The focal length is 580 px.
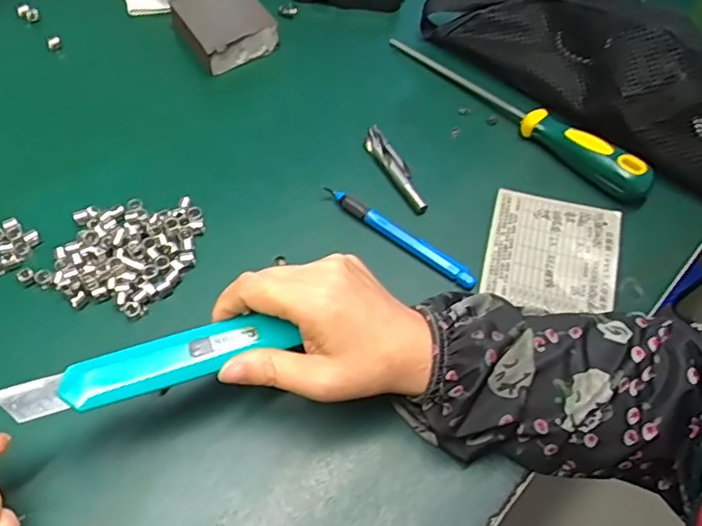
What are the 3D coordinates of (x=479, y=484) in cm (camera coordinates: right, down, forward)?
(7.3, 12.6, 33.5)

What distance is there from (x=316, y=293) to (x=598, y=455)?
18.0 cm

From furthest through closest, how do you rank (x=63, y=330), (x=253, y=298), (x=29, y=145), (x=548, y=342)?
(x=29, y=145), (x=63, y=330), (x=548, y=342), (x=253, y=298)

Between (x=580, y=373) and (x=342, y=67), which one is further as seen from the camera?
(x=342, y=67)

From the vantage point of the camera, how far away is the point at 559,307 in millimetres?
403

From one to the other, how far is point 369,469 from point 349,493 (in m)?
0.018

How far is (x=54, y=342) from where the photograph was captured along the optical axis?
0.369 m

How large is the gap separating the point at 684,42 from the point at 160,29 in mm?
435

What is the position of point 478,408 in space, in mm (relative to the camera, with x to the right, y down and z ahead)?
(68, 78, 315)

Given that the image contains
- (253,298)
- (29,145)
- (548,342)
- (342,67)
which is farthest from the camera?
(342,67)

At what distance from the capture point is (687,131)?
1.503ft

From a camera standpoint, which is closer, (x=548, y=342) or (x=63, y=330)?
(x=548, y=342)

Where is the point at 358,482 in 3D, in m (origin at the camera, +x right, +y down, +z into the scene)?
(0.004, 0.124, 0.330)

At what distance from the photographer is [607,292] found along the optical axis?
408mm

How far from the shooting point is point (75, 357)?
36.3 centimetres

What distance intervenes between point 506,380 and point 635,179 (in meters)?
0.223

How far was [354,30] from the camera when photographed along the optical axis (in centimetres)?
55.7

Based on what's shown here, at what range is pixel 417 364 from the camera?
0.308 m

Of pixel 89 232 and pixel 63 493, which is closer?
pixel 63 493

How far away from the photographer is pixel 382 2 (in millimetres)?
558

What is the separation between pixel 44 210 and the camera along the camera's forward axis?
16.58 inches

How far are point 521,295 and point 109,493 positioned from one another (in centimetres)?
28.3

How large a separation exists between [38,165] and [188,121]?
0.120m
